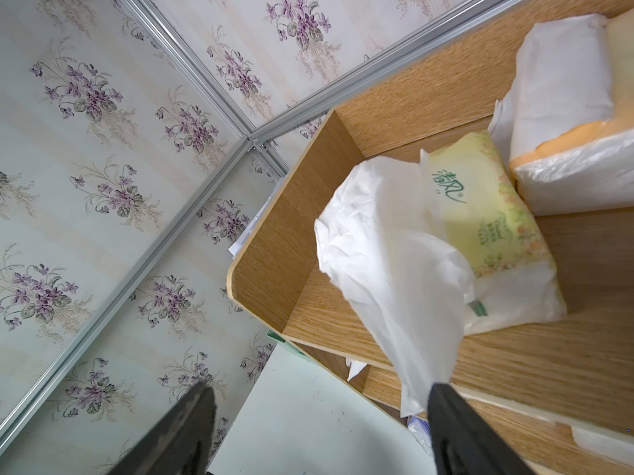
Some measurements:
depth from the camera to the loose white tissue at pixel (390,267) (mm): 110
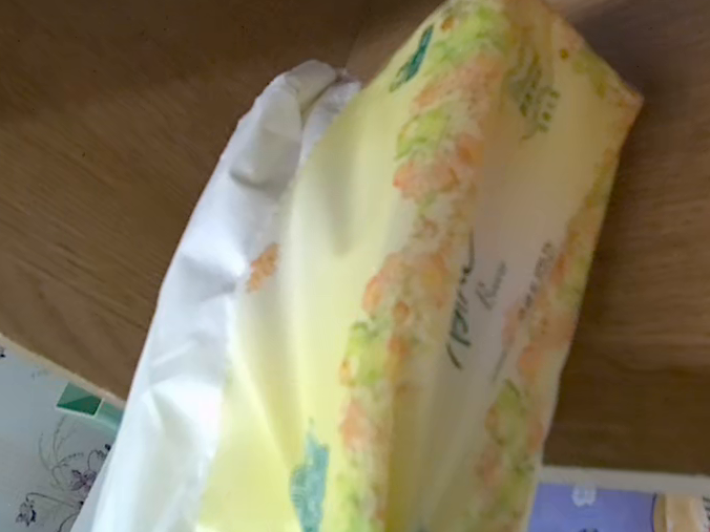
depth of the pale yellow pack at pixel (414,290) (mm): 95
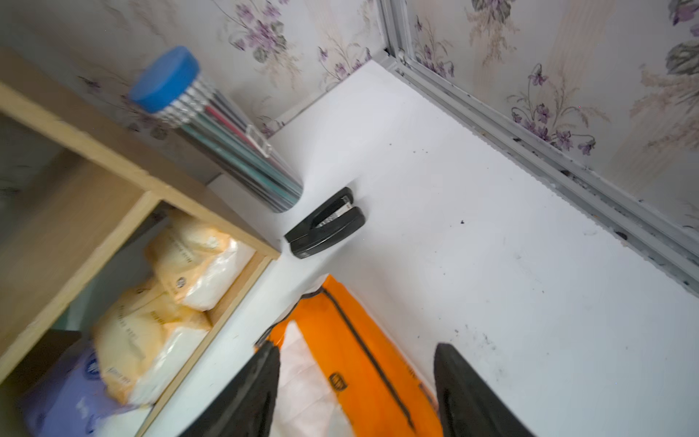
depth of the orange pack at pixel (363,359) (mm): 182
